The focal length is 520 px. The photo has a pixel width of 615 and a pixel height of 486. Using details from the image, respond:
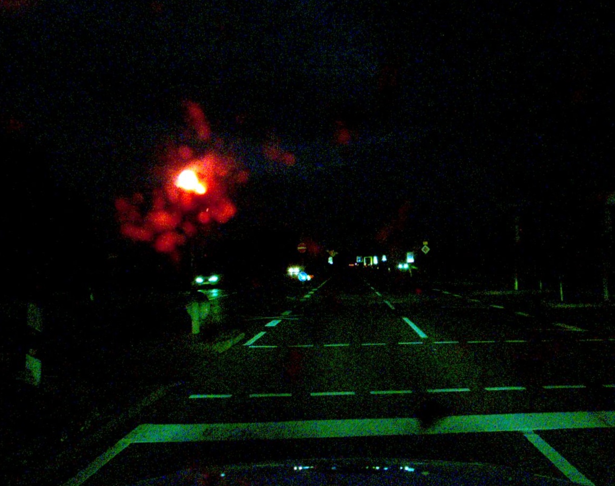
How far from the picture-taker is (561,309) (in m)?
15.8

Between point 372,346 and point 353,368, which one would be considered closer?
point 353,368

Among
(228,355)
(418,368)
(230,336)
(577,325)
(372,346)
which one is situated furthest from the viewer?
(577,325)

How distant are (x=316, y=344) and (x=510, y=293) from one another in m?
17.2

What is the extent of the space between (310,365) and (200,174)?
5.08 m

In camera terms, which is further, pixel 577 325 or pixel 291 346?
pixel 577 325

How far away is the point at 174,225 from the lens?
11102 millimetres

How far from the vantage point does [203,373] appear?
24.5 feet

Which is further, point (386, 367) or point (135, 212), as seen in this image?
point (135, 212)

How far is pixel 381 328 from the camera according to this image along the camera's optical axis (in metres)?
12.2

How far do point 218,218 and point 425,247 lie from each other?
1433 inches

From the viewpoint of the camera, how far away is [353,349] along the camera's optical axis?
30.4 feet

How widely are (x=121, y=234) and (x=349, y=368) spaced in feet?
105

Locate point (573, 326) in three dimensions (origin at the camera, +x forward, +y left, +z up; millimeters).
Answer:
(11660, -6178, -1924)

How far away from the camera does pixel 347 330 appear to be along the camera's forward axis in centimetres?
1191

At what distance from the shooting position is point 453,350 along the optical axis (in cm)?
873

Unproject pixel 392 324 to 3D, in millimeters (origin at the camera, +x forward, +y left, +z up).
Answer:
(12884, -2152, -2018)

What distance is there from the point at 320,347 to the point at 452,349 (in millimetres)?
2378

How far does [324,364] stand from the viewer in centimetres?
782

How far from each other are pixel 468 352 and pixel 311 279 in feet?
101

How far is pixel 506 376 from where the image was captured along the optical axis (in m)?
6.65

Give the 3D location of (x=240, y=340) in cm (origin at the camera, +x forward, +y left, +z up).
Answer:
(1053, 135, -195)

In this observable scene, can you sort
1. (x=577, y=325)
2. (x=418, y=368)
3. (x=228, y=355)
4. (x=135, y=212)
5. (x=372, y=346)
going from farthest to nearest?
(x=135, y=212), (x=577, y=325), (x=372, y=346), (x=228, y=355), (x=418, y=368)
